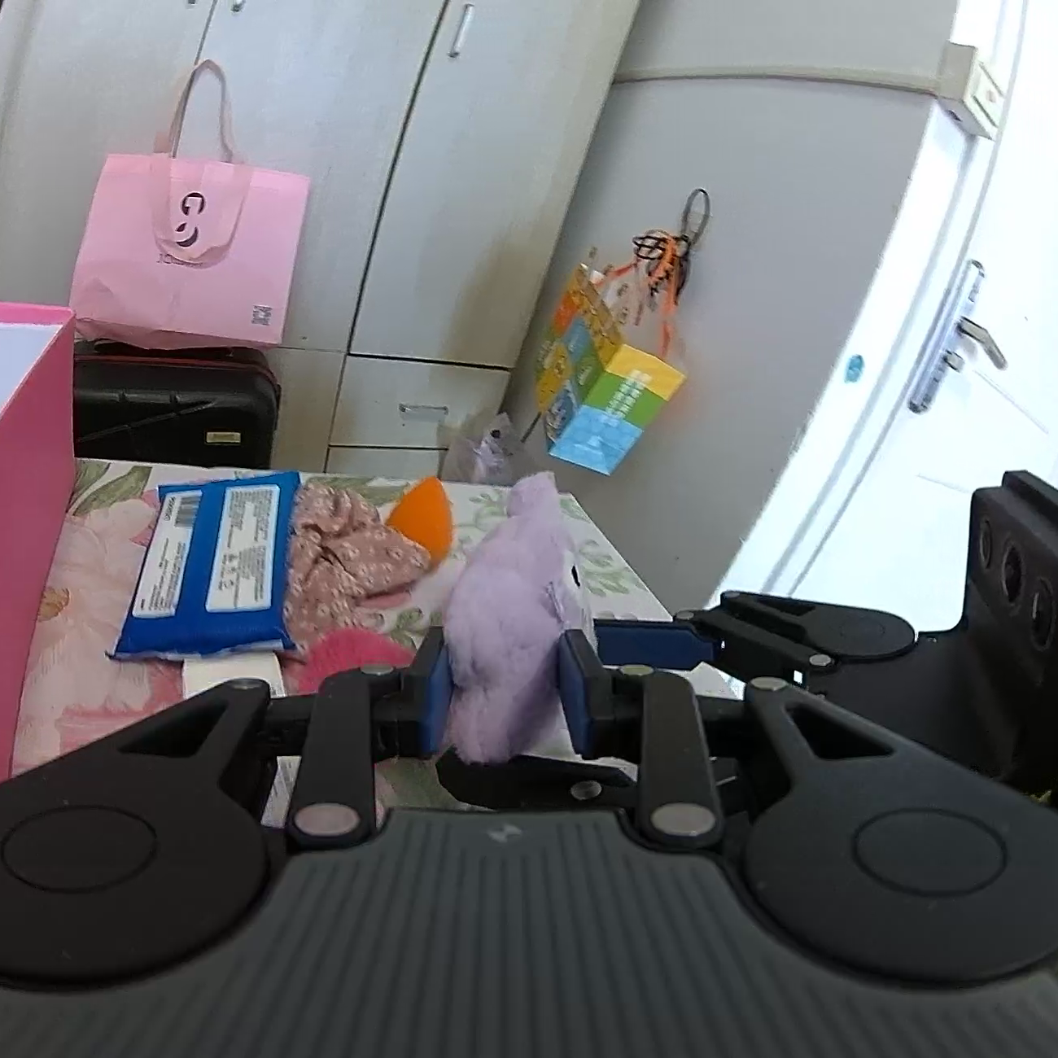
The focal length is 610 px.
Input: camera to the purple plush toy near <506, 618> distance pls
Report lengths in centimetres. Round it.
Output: Estimated at 14 centimetres.
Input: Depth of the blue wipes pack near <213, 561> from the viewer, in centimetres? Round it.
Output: Maybe 26 centimetres.
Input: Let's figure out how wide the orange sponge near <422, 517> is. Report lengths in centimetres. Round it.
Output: Just about 4 centimetres.
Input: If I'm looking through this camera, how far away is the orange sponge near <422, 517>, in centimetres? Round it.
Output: Its depth is about 33 centimetres.
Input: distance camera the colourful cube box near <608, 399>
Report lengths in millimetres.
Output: It's roughly 779 millimetres from the lens.
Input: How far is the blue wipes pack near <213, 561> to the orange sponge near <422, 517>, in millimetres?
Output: About 118 millimetres.
